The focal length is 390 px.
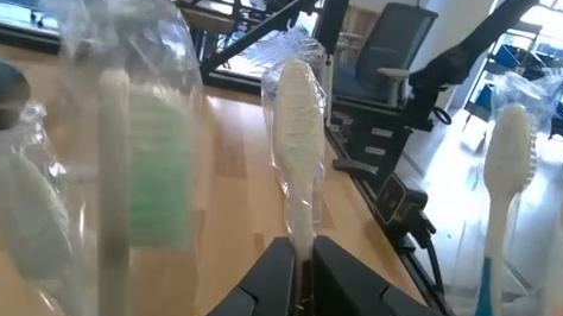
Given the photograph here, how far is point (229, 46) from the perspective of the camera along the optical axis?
2.409 feet

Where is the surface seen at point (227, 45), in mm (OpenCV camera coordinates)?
(-103, -212, 741)

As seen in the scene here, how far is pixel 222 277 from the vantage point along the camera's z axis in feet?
0.926

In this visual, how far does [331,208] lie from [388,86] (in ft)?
7.212

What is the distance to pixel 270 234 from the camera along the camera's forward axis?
0.349m

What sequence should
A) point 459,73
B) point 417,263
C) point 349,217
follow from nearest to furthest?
1. point 417,263
2. point 349,217
3. point 459,73

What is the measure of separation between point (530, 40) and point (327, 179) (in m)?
4.662

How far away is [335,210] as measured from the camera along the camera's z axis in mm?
421

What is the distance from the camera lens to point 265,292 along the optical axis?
6.9 centimetres

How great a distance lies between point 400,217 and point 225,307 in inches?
13.77

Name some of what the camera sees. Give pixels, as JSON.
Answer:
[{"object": "wrapped white toothbrush", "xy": [298, 140]}]

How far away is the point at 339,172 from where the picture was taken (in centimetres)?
51.8

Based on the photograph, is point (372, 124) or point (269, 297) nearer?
point (269, 297)

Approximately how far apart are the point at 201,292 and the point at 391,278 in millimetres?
168

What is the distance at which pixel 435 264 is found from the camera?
13.76 inches

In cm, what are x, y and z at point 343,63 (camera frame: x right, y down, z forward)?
(47.0, -71.3, 298.6)

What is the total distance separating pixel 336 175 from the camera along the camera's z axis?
0.509 meters

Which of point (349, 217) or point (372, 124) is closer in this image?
point (349, 217)
